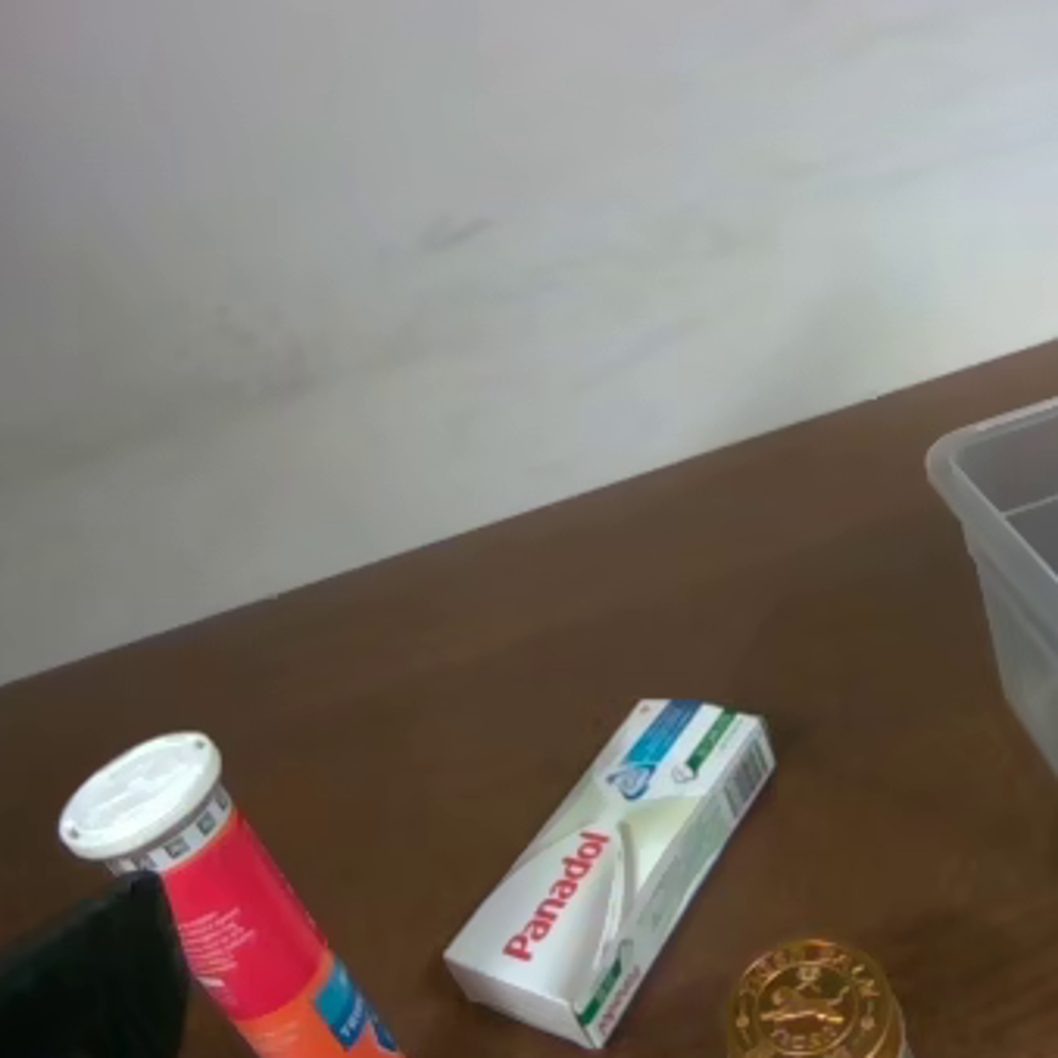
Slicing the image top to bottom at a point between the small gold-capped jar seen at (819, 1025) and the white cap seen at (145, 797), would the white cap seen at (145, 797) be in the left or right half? Left.
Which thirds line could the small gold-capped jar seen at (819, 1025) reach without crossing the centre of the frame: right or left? Right.
